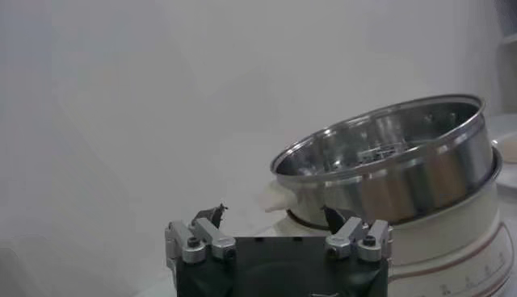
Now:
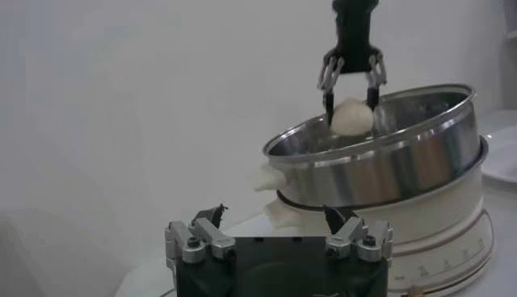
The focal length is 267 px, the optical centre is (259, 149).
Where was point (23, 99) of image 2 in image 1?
[25, 125]
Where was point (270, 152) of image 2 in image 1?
[277, 170]
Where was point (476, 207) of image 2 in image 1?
[493, 221]
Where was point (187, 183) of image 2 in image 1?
[192, 202]
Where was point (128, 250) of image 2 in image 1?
[134, 273]
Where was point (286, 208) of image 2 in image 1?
[297, 228]
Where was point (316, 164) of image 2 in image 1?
[326, 183]
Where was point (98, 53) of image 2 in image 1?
[99, 76]
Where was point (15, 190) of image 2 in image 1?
[17, 217]
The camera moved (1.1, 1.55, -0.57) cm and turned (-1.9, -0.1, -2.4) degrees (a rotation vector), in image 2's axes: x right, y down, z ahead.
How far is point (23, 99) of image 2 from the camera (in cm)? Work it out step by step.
Same point in image 1: (25, 125)
Lens distortion: small
Corrected for the turn = (25, 125) rotated by (1.9, 0.1, 2.4) degrees = (26, 106)
Disparity in y = 106 - 99 = 7 px, too small to triangulate
Depth: about 56.3 cm
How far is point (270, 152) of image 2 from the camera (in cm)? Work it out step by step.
Same point in image 1: (277, 170)
Lens distortion: small
Corrected for the turn = (277, 170) rotated by (1.9, 0.1, 2.4) degrees = (277, 162)
Disparity in y = 162 - 152 = 10 px
Pixels from centre = 162 - 149 = 13 px
Depth = (focal length * move down - pixels from centre * move ahead) / disparity = (267 * 1.55 - 13 * (-0.57)) / 10 = (413.85 - (-7.41)) / 10 = 421.26 / 10 = 42.1 cm
